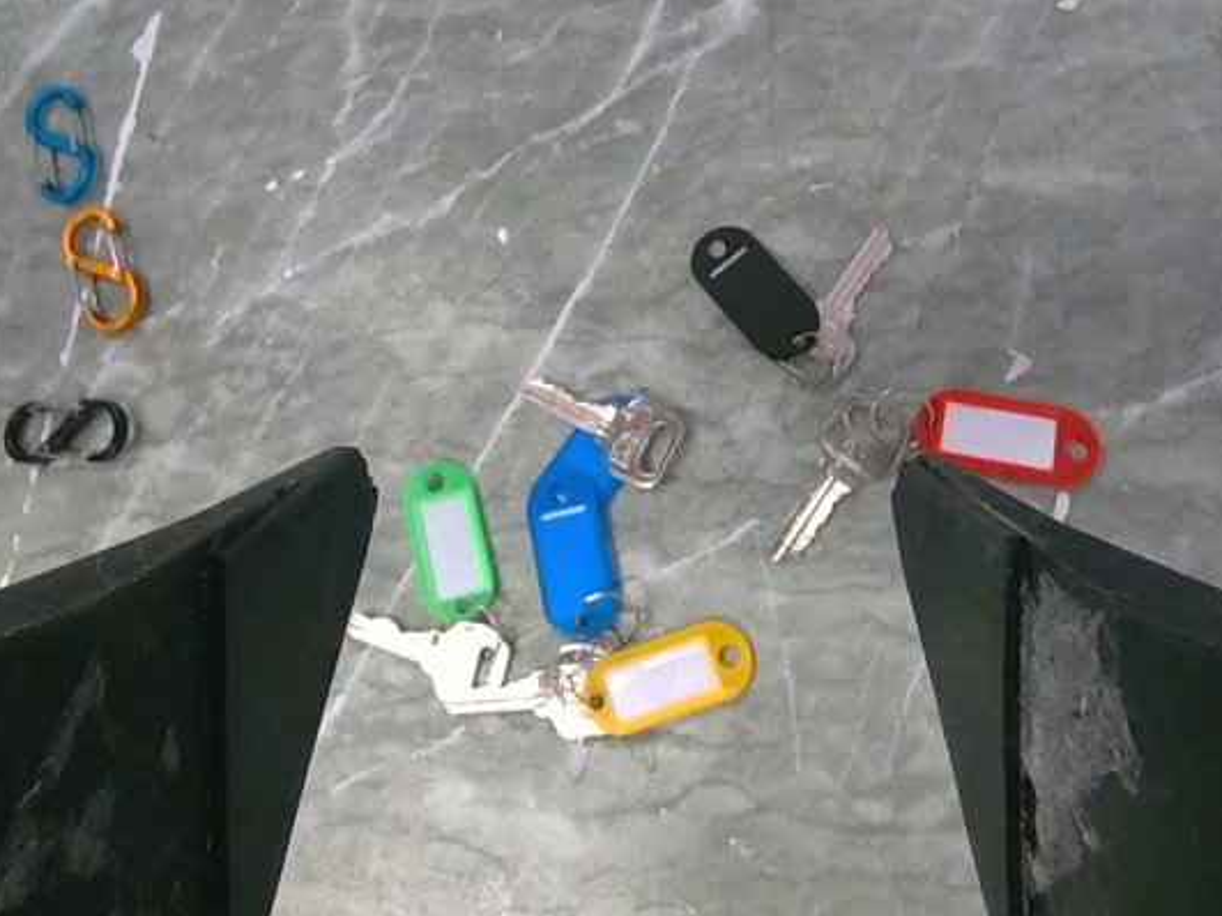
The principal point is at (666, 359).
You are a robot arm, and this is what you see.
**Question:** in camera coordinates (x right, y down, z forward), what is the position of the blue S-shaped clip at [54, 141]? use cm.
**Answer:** (-23.4, -8.3, 34.3)

